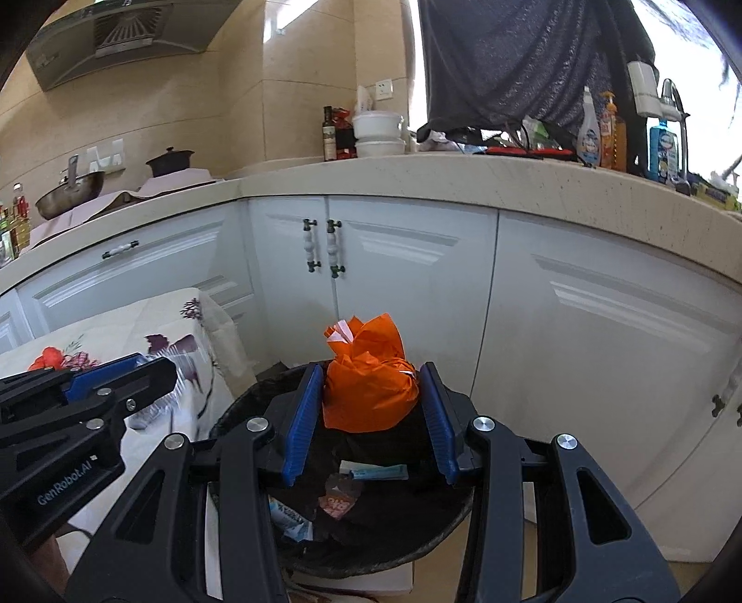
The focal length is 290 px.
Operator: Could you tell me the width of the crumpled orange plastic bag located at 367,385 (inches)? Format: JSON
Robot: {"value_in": 1.4}
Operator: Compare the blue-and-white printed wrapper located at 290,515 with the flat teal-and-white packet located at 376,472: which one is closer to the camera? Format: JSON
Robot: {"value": "blue-and-white printed wrapper"}
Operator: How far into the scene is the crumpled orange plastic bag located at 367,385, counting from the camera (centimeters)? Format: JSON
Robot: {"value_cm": 10.4}
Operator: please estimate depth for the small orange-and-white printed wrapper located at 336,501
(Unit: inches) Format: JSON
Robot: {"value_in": 11.7}
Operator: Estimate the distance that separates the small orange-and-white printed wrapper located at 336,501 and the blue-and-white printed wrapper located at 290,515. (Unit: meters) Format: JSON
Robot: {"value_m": 0.074}
